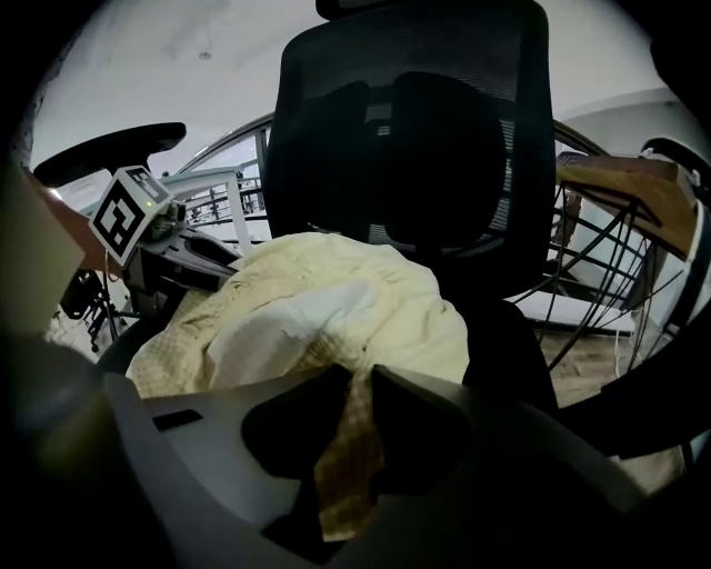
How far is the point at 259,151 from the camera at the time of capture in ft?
2.43

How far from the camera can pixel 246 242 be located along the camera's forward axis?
90.8cm

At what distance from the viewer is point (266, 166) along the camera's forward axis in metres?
0.26

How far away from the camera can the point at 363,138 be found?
19.6 cm
